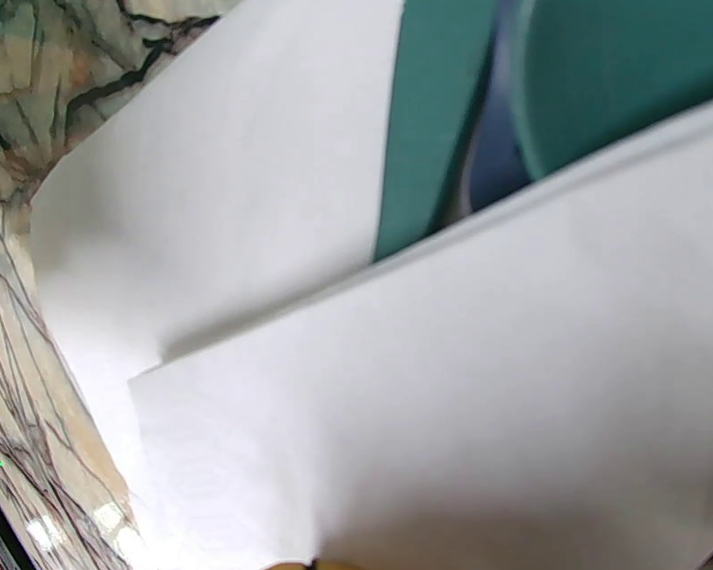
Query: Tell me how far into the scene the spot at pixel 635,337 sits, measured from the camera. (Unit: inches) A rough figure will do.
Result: 2 in
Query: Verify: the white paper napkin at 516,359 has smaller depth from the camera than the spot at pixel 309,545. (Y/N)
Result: Y
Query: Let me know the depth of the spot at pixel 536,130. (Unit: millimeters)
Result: 61 mm
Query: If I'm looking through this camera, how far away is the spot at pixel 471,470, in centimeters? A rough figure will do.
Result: 7 cm
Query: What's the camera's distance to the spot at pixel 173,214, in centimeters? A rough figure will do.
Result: 11 cm
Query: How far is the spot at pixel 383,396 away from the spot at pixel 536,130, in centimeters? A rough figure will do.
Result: 4 cm
